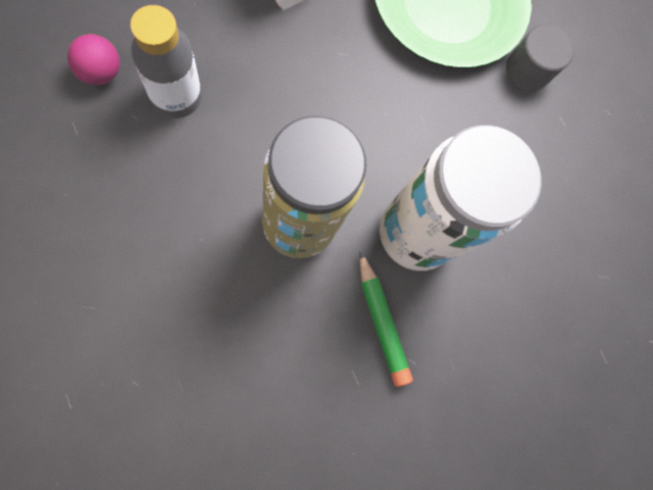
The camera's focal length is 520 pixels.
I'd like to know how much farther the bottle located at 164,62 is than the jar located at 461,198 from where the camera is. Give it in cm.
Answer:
~7.2 centimetres
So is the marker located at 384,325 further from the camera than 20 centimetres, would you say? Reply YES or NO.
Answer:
YES
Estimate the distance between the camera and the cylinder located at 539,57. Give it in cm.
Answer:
~46.5 centimetres
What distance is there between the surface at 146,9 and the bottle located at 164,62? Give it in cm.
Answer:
~3.6 centimetres
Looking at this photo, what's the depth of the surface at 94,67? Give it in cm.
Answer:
~42.0 centimetres
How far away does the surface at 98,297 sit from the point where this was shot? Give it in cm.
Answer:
~41.5 centimetres
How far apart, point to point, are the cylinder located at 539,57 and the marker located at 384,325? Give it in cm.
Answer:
~27.6 centimetres
